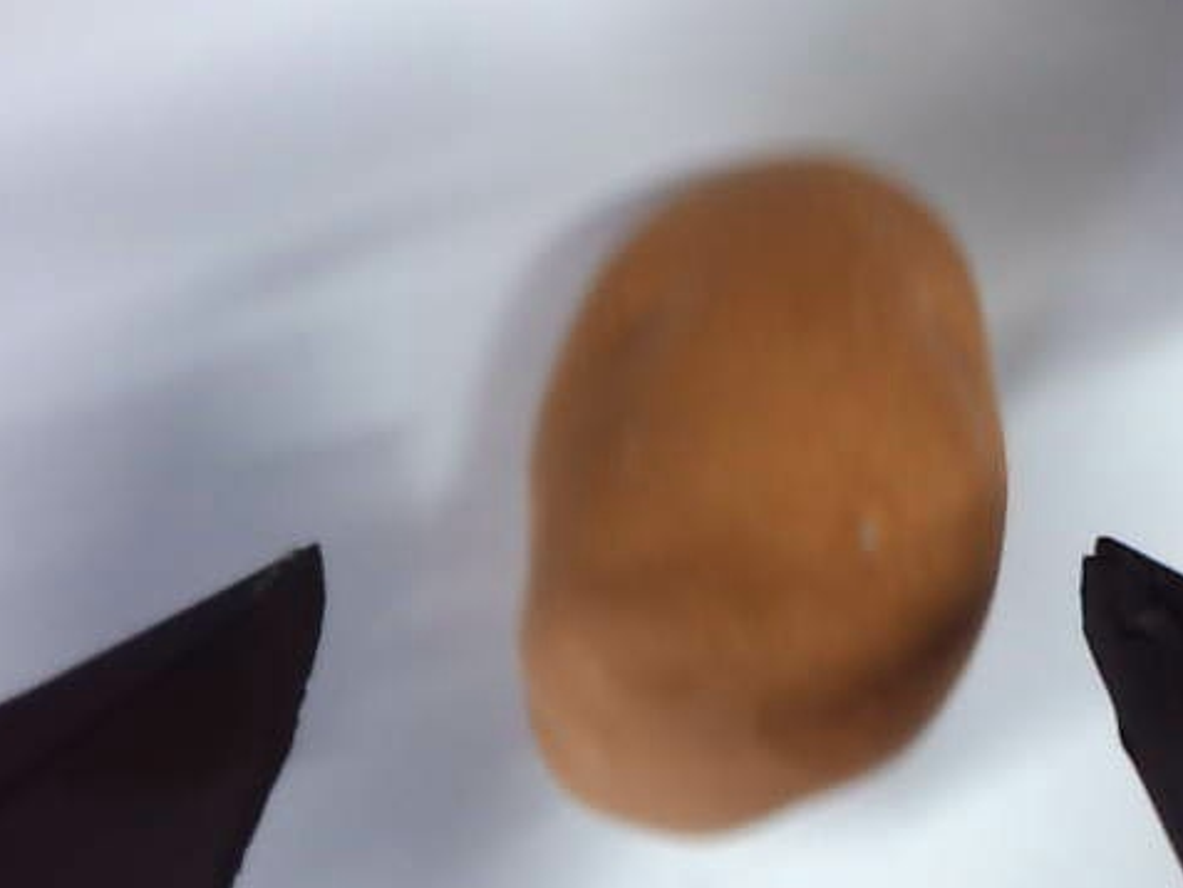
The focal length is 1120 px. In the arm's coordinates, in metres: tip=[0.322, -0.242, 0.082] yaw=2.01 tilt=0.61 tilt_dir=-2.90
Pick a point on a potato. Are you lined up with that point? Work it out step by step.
Potato: pixel (765, 489)
Where the gripper would land if lowered vertically: (702, 583)
Error right in the picture ≈ 0.008 m
Error up in the picture ≈ 0.012 m
Picture right, in the arm's axes = (cos(yaw), sin(yaw)) = (cos(2.01), sin(2.01)) = (-0.425, 0.905)
Picture up, in the arm's axes = (-sin(yaw), cos(yaw)) = (-0.905, -0.425)
Move = error right * picture right + error up * picture up = 0.008 * (-0.425, 0.905) + 0.012 * (-0.905, -0.425) = (-0.014, 0.002) m
Goal = tip + move = (0.322, -0.242) + (-0.014, 0.002) = (0.308, -0.240) m
Distance to move = sqrt((-0.014)^2 + 0.002^2) = 0.014 m
Lined up (within 0.02 m)? 0.014 < 0.02, so yes
